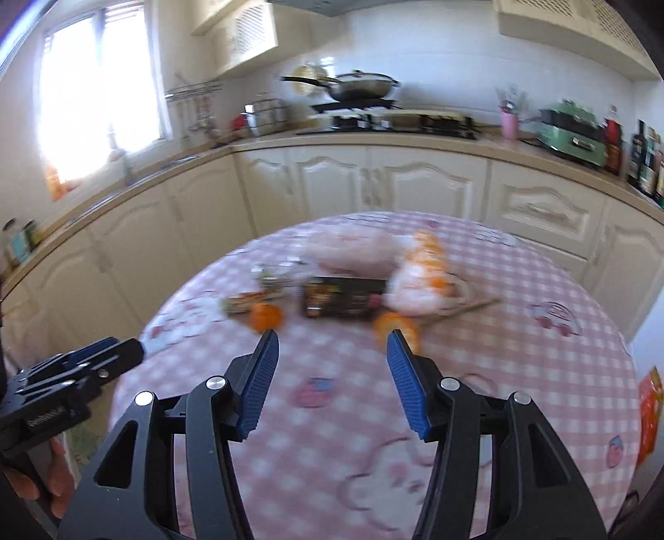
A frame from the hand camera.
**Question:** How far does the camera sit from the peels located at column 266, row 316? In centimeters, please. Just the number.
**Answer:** 24.5

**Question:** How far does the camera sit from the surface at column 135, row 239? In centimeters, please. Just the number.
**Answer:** 92.2

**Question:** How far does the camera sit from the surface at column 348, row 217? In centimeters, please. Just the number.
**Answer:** 41.7

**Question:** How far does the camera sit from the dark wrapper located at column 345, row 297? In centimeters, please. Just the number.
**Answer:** 25.0

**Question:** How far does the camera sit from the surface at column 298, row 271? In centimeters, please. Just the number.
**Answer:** 27.4

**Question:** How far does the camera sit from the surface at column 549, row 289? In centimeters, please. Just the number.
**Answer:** 21.9

